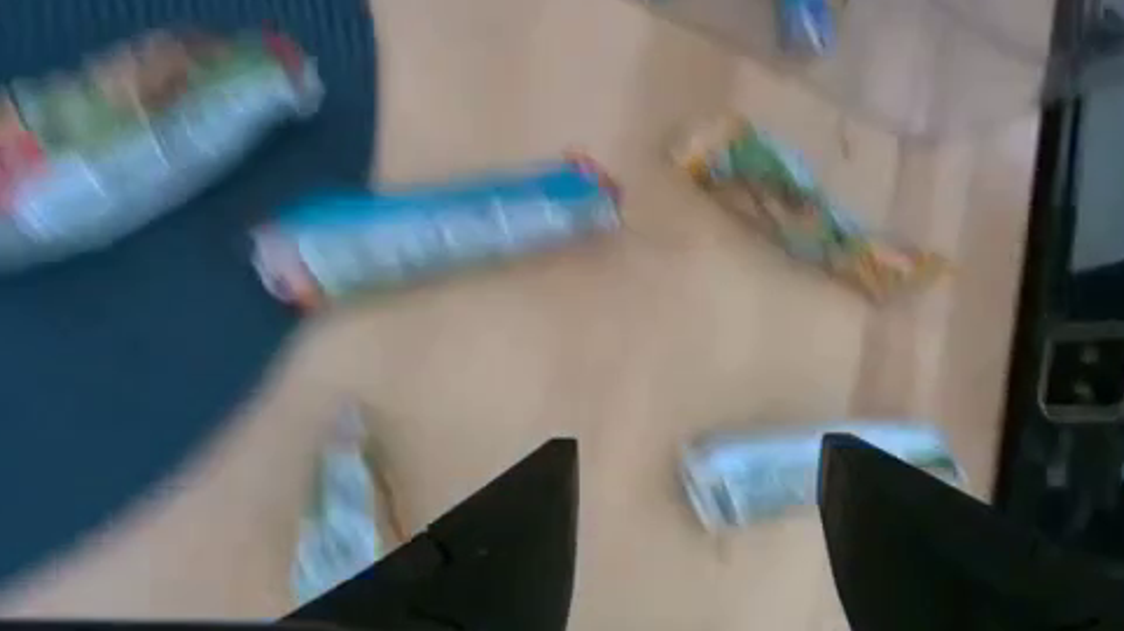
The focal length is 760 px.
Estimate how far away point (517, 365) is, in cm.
29.2
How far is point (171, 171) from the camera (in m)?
0.241
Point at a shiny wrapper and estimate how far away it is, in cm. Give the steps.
Position in the image: (45, 167)
Endpoints: (64, 76), (120, 235)
Size in the image = √((120 - 64)² + (235 - 76)²) = 169 px
Physical size ≈ 4.9 cm
Distance = focal length × physical size / size in the image = 760 × 4.9 / 169 = 22.0 cm
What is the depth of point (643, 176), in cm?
32.6
